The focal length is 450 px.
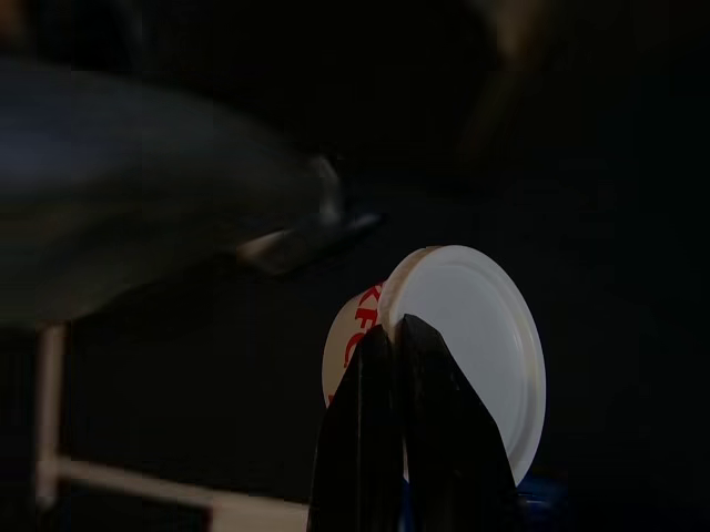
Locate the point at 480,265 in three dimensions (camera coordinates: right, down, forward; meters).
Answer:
(0.043, 0.001, 0.153)

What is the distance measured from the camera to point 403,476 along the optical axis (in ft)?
0.236

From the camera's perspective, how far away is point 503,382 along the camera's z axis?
5.79 inches

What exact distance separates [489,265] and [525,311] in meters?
0.024

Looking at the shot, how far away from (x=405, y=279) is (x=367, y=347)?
32 millimetres

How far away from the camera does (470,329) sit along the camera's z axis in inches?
5.74

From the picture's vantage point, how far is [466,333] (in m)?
0.145

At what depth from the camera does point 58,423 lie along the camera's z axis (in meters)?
0.773

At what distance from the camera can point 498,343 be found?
15.0 cm

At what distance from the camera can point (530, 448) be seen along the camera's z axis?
149mm

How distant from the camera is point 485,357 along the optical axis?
0.147m

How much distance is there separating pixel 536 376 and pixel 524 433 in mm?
42

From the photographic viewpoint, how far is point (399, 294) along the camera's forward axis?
10.8cm

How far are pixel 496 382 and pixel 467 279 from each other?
3.6 cm

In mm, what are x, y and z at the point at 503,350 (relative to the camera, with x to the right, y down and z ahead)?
(49, 29, 150)

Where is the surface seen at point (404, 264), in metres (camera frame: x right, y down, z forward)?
(0.016, 0.000, 0.145)
